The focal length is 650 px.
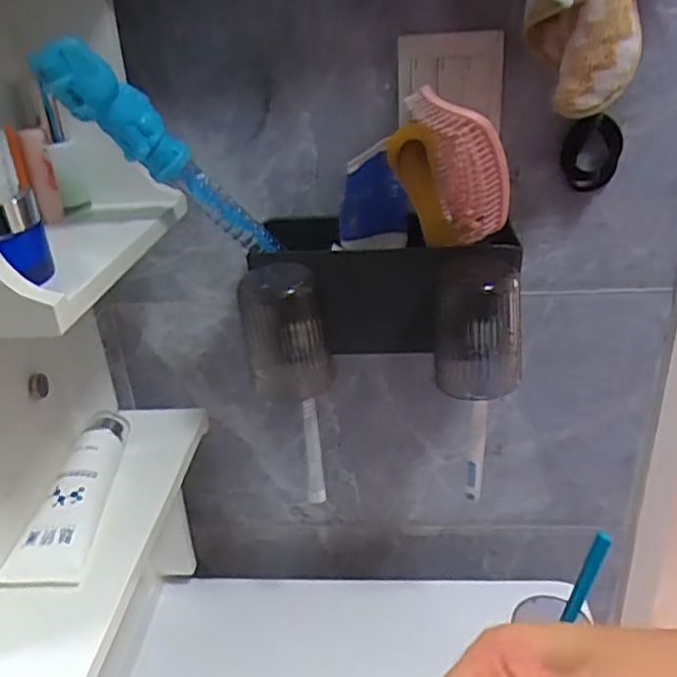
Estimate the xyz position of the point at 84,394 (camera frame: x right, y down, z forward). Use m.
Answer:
(-0.223, 0.050, 0.567)

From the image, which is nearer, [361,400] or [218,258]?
[218,258]

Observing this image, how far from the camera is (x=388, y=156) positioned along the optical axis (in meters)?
0.458

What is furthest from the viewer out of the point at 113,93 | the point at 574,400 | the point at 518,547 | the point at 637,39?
the point at 518,547

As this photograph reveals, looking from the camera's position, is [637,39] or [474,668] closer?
[474,668]

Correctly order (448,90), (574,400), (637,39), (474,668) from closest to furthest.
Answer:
(474,668)
(637,39)
(448,90)
(574,400)

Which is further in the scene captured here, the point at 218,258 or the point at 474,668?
the point at 218,258

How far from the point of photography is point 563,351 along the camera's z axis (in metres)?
0.623

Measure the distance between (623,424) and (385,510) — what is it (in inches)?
10.80

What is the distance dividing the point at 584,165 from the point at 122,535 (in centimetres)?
46.3

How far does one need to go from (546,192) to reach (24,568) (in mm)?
498

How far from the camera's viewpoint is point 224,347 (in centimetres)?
64.2

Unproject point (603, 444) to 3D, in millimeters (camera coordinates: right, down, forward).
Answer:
(282, 113, 687)

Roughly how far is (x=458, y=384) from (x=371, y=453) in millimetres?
225

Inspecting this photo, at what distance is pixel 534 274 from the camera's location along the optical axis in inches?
23.45

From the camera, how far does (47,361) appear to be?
50.5 cm

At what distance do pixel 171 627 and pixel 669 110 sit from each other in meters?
0.668

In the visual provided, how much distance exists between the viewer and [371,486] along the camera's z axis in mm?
721

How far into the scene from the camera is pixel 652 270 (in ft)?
1.897

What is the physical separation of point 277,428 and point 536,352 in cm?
27.8

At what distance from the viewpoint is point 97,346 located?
592 millimetres

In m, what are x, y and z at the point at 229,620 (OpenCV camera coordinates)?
(-0.115, 0.297, 0.680)

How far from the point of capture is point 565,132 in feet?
1.645
